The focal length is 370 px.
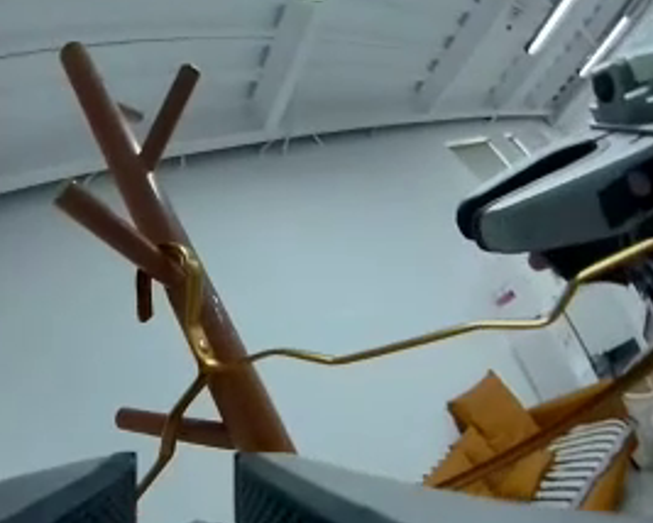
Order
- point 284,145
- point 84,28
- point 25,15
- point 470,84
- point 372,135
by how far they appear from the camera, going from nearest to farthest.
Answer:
point 25,15
point 84,28
point 284,145
point 372,135
point 470,84

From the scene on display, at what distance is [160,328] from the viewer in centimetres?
142.0

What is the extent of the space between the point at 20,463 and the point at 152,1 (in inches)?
76.49

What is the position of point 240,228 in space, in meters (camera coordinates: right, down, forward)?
(-0.436, -0.176, 1.912)

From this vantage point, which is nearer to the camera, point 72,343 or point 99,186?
point 72,343

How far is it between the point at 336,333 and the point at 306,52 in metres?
1.463

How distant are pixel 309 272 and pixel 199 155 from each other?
94.8 centimetres

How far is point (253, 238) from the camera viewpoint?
191.7 cm

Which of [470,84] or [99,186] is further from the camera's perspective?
[470,84]

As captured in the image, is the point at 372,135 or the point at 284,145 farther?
the point at 372,135

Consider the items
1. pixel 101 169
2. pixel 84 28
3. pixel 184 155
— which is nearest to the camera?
pixel 84 28

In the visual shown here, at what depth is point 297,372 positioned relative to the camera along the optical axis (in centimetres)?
163.9

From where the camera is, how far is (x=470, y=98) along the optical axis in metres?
4.007

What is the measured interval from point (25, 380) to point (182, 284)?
1.349 m

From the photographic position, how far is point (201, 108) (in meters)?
1.969

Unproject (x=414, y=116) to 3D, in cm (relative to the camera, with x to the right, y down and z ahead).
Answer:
(79.4, -122.1, 324.9)

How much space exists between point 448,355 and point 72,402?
1.936m

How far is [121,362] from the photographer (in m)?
1.260

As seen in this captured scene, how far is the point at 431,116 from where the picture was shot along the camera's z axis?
3479mm

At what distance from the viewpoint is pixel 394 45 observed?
2.586m

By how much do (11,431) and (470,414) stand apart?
211.0 centimetres

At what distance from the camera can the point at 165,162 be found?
191.5 cm

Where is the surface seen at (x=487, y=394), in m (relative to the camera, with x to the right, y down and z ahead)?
(0.887, 0.682, 2.009)
